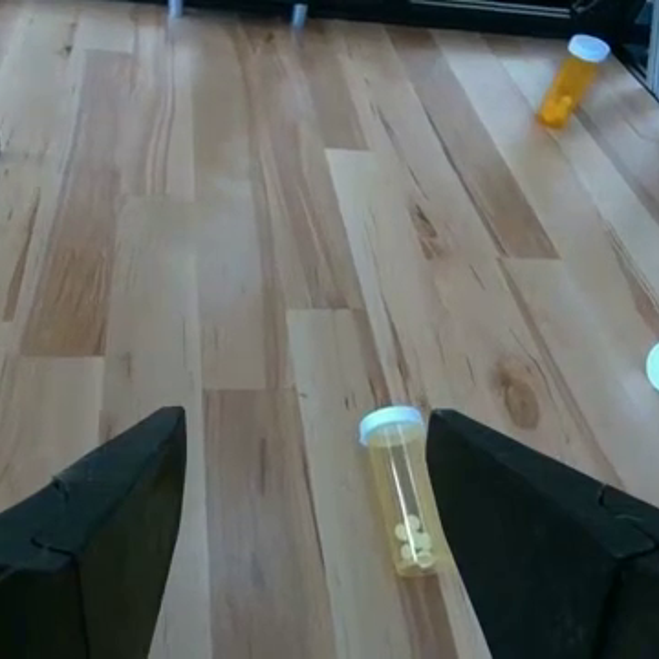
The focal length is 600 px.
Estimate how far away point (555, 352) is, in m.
0.307
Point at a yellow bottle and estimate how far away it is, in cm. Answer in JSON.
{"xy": [403, 487], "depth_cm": 24.9}
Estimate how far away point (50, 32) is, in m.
0.453
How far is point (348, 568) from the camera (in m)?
0.225
